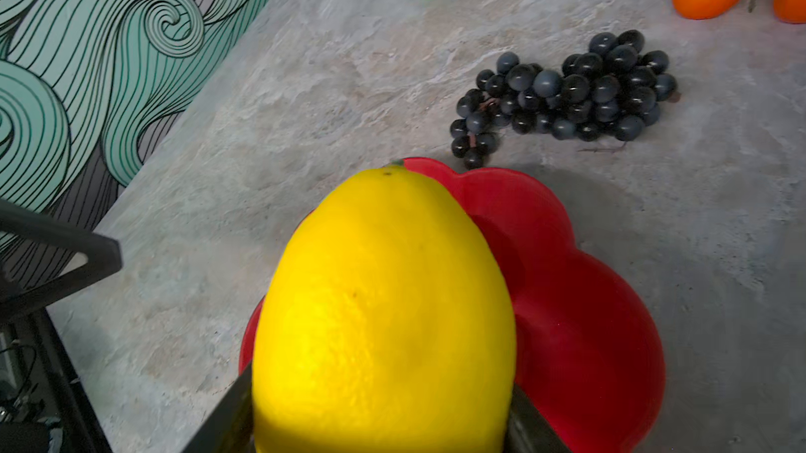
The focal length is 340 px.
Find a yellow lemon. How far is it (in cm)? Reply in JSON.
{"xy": [383, 362], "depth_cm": 7.2}
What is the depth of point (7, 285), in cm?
17.0
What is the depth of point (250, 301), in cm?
33.5
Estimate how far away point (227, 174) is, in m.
0.46
